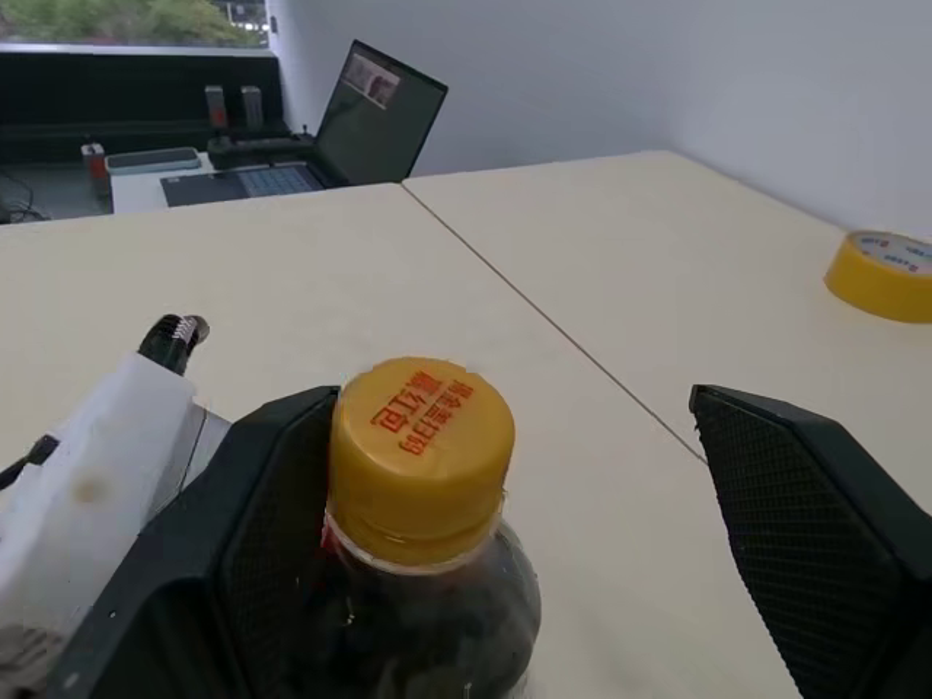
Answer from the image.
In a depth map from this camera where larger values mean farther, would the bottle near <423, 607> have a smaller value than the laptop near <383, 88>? yes
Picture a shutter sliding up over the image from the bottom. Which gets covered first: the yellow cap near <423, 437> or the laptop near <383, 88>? the yellow cap
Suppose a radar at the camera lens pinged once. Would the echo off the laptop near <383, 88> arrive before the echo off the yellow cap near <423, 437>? no
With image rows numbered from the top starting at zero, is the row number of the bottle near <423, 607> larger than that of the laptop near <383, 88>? yes
